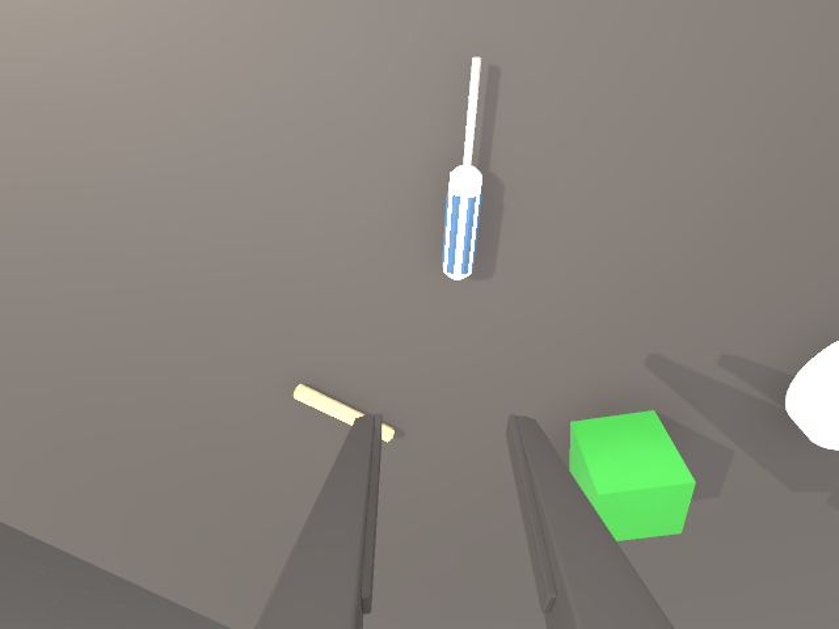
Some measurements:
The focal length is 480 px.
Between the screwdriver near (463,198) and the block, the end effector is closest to the screwdriver.
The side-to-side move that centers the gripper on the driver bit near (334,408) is 2.1 inches left.
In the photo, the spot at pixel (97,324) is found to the left of the gripper.
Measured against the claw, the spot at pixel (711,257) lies right.
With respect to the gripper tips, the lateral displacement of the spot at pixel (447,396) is 0.5 inches right.
